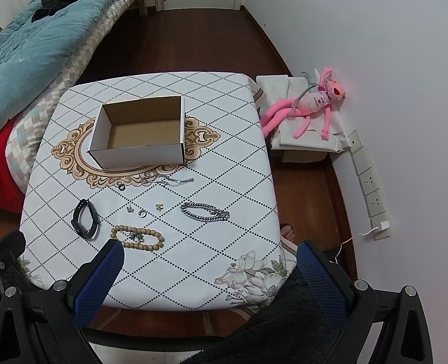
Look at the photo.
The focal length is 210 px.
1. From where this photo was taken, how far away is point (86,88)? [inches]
Around 18.0 inches.
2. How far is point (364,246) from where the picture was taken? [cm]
About 67.2 centimetres.
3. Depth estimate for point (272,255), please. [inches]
Approximately 13.5 inches.
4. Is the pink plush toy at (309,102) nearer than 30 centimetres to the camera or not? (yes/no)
no
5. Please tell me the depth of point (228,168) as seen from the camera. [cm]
It's 40.5 centimetres away.
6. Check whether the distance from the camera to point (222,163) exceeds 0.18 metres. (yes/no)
yes
